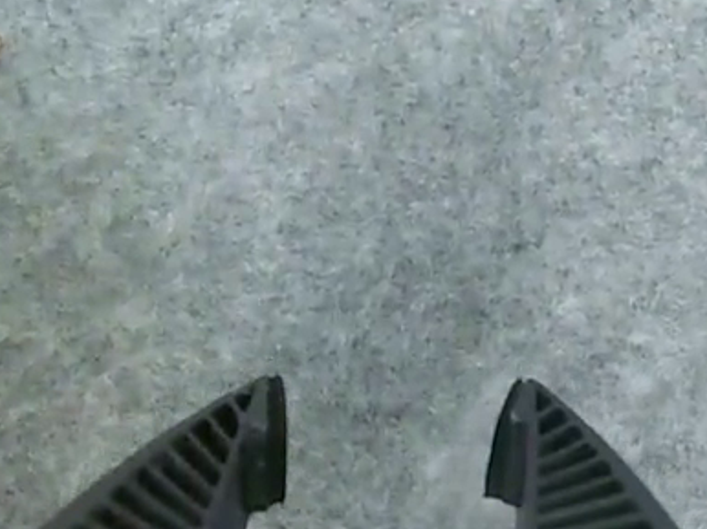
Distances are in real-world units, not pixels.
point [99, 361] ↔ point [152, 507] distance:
10.9 centimeters
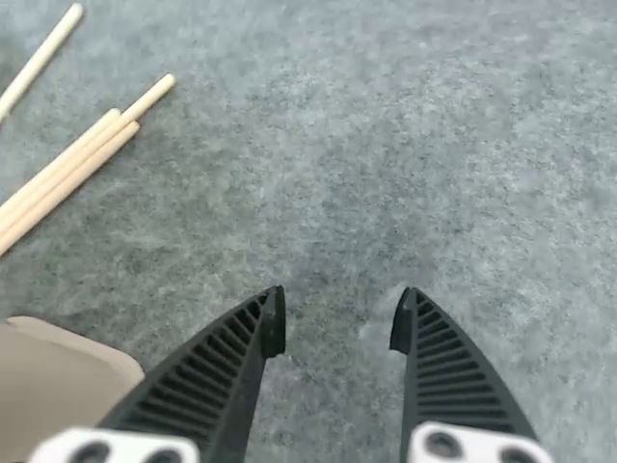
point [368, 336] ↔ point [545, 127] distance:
14.0 centimeters
